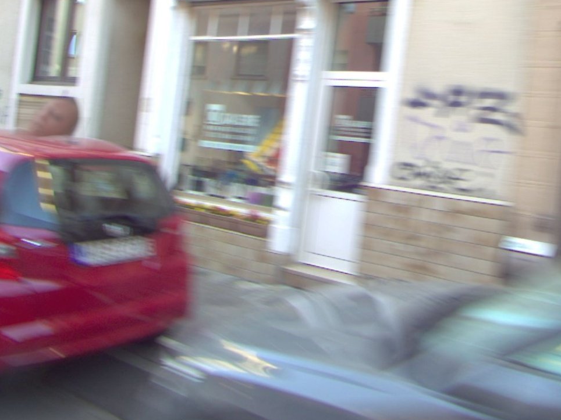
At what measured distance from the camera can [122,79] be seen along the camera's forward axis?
9398 mm

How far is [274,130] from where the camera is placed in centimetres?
854

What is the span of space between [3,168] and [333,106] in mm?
4238

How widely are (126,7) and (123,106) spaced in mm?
1474

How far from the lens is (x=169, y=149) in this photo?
26.6ft

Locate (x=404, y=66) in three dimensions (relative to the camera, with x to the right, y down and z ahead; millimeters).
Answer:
(1258, -1407, 5676)

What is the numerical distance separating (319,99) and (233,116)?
2904 mm

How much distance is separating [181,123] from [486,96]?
14.5 feet

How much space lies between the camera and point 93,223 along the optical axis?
3617mm

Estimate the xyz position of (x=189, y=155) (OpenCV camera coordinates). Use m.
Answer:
(-1.29, -0.78, 8.62)

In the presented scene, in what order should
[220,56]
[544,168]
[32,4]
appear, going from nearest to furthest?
1. [544,168]
2. [220,56]
3. [32,4]

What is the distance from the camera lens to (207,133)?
8.98 meters

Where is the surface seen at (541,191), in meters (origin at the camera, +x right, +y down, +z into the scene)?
(2.29, -0.15, 4.78)

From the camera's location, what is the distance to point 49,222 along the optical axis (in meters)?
3.52

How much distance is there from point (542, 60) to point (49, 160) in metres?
3.98

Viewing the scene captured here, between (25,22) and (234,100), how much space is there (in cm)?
393

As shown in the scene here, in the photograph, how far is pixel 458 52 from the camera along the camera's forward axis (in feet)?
17.4

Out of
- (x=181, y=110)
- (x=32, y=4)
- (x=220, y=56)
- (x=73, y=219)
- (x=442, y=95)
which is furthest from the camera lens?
(x=32, y=4)

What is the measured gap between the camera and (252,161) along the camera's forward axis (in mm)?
8572

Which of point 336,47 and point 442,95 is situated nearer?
point 442,95

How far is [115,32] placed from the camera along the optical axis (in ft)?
30.0

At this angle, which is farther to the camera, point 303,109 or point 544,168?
point 303,109
